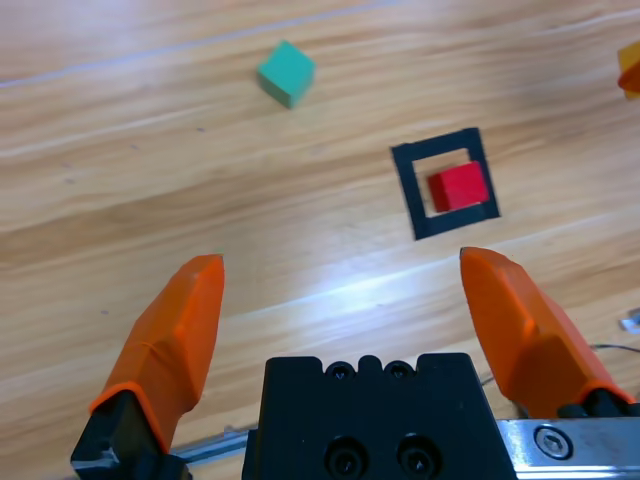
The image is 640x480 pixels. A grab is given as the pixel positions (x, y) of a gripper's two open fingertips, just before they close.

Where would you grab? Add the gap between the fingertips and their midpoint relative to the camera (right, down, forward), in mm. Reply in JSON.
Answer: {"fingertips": [[253, 59], [320, 103]], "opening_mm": 81, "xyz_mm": [-33, -165, 399]}

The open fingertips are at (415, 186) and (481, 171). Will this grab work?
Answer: Yes

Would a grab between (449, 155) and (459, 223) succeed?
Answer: Yes

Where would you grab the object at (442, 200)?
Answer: [[417, 167], [483, 212]]

